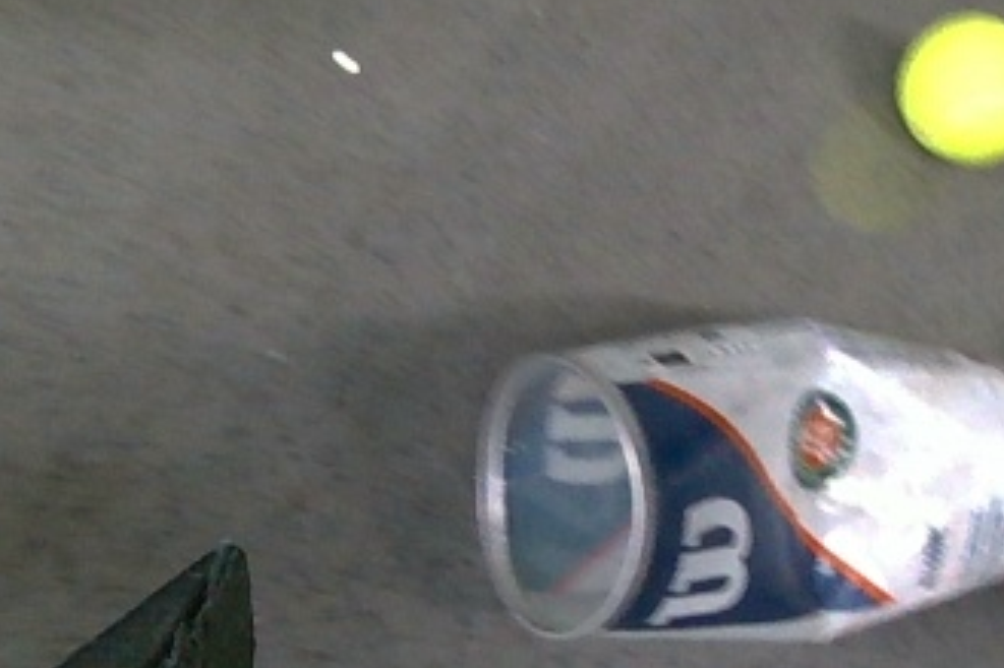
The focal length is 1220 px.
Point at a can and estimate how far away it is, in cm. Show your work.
Pixel: (788, 480)
Endpoints: (784, 321), (784, 639)
Apparent size = 639 − 321 = 318 px
Actual size ≈ 9.4 cm
Depth = focal length × actual size ÷ apparent size = 1220 × 9.4 ÷ 318 = 36.1 cm
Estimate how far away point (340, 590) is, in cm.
32.6
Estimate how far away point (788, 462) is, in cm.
34.6
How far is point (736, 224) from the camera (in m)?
0.49
